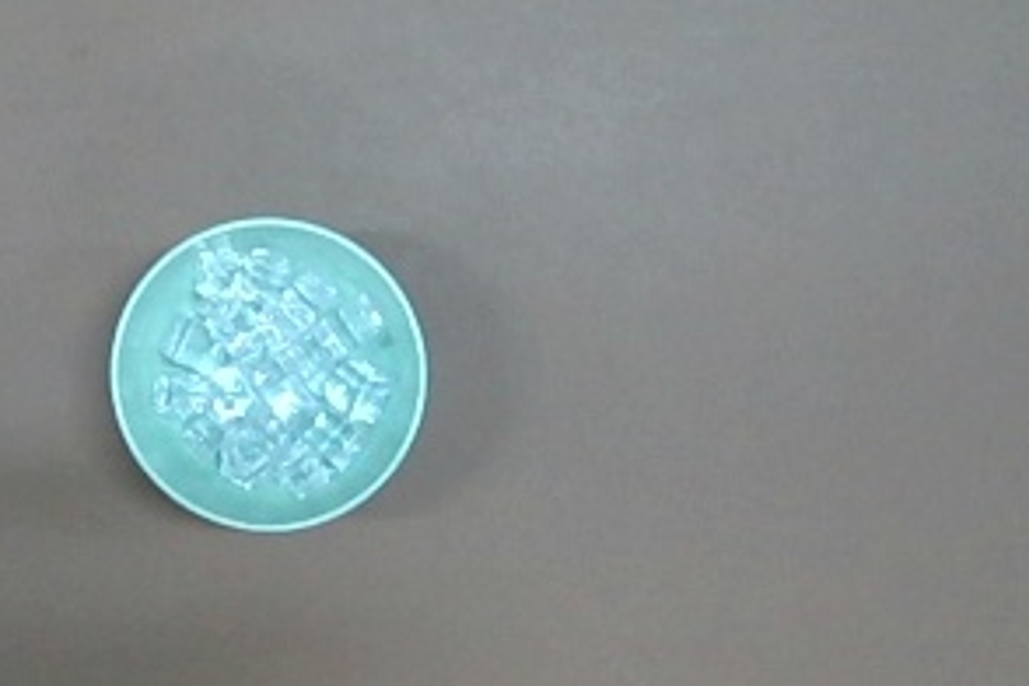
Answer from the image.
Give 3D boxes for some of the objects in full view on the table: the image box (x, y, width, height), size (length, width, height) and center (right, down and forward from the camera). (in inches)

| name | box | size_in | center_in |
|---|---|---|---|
| mint green bowl | [112, 217, 315, 315] | [5.4, 5.3, 1.5] | [-4.3, 0.5, 24.1] |

